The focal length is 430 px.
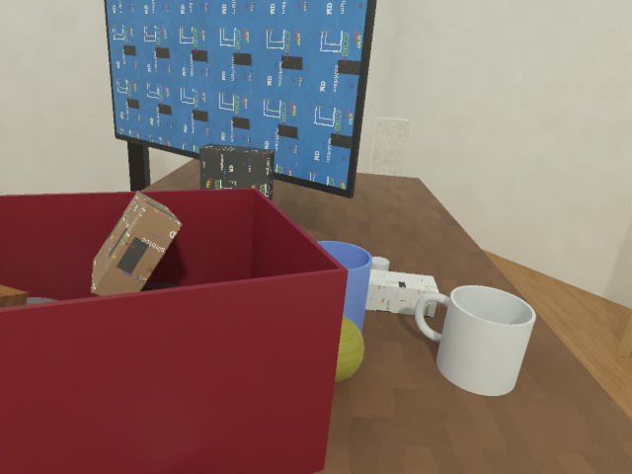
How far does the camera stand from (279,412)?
0.950 feet

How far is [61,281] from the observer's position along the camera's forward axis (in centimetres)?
39.0

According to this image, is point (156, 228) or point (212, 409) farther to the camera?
point (156, 228)

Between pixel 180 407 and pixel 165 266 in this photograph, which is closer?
pixel 180 407

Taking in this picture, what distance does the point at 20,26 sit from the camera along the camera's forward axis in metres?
2.276

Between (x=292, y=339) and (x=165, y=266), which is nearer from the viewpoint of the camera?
(x=292, y=339)

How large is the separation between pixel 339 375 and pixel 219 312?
0.631 ft

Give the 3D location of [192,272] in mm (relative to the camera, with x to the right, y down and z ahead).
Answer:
(-127, 36, 438)

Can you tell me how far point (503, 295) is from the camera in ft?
1.525

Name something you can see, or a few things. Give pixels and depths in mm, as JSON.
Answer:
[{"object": "mug", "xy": [480, 342], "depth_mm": 410}, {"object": "monitor", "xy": [245, 80], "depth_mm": 668}, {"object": "box", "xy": [133, 247], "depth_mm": 292}]

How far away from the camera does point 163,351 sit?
23.7 centimetres

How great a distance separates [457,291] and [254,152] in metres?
0.303

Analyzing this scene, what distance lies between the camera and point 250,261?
461 millimetres

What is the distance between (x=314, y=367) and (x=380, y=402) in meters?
0.149

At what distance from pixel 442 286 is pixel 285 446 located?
412 mm

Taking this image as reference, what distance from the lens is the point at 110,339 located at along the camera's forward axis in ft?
0.728

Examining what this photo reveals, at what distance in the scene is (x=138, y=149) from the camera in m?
2.033

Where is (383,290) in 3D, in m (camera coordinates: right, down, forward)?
(0.087, 0.069, 0.552)
